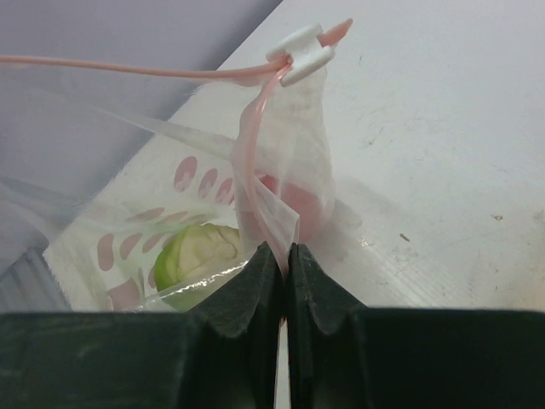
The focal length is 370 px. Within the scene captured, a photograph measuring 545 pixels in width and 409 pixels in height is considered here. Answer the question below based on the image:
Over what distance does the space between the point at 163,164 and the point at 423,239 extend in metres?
0.375

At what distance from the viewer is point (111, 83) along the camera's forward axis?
0.535 m

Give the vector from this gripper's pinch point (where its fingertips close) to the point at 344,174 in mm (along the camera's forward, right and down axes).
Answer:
(287, 81, -54)

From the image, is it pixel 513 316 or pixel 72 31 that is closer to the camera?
pixel 513 316

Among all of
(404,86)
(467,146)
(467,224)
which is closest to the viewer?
(467,224)

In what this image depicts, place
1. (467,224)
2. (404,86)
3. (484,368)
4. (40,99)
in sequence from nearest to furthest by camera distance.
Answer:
1. (484,368)
2. (467,224)
3. (404,86)
4. (40,99)

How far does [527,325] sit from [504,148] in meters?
0.420

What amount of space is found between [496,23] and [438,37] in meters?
0.069

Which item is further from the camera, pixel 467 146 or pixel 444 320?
pixel 467 146

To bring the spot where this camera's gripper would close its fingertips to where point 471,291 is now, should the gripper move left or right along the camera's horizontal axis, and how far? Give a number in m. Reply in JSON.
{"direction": "right", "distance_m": 0.185}

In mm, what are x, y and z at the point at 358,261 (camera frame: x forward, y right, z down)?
(391, 92, 60)

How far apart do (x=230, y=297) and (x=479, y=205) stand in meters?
0.358

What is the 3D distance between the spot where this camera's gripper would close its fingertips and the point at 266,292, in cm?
5.6

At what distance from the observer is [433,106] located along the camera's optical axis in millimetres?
428

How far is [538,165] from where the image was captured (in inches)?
14.18

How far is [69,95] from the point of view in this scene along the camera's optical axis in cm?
51.2

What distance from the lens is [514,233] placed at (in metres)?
0.345

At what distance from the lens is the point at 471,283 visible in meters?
0.343

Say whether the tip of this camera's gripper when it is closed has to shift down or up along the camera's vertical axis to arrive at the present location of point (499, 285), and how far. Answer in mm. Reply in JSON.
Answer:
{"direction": "down", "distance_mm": 58}

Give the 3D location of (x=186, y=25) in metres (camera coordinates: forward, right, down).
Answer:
(0.545, -0.125, -0.262)

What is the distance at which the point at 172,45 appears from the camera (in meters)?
0.548

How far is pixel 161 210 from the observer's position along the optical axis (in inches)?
20.35

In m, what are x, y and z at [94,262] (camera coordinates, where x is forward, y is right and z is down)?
(0.512, -0.242, 0.078)

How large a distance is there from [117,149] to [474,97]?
1.653 feet

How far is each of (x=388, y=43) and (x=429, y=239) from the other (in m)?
0.276

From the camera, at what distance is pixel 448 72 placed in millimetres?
438

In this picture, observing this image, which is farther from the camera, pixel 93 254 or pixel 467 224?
pixel 93 254
